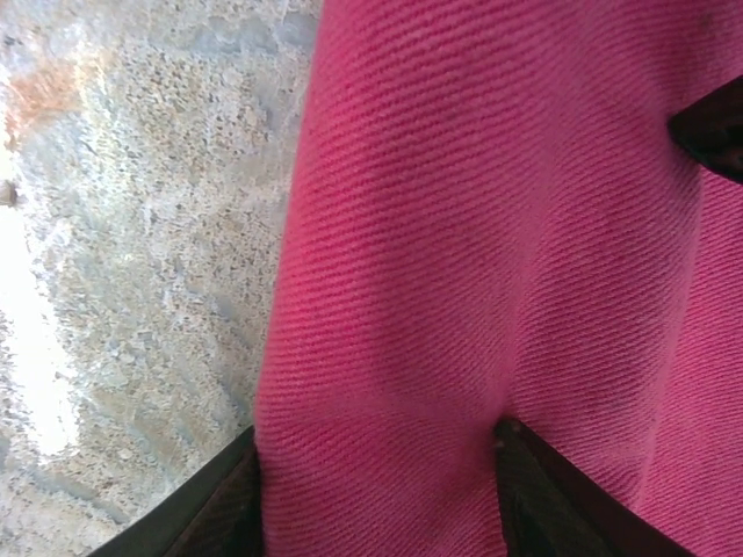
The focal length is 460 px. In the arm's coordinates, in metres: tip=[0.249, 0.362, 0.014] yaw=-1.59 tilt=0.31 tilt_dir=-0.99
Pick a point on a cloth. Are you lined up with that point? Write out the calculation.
Cloth: at (506, 244)
Where the gripper would land: (385, 446)
Error right in the picture: about 0.019 m
Error up in the picture: about 0.044 m
Picture right, in the arm's axes = (cos(yaw), sin(yaw)) = (cos(-1.59), sin(-1.59)) = (-0.019, -1.000)
Picture up, in the arm's axes = (-sin(yaw), cos(yaw)) = (1.000, -0.019)
Move = error right * picture right + error up * picture up = 0.019 * (-0.019, -1.000) + 0.044 * (1.000, -0.019) = (0.044, -0.020) m
Target = tip + move = (0.249, 0.362) + (0.044, -0.020) = (0.293, 0.342) m
Length of the move = sqrt(0.044^2 + (-0.020)^2) = 0.048 m
Lined up (within 0.02 m)? 0.048 >= 0.02, so no
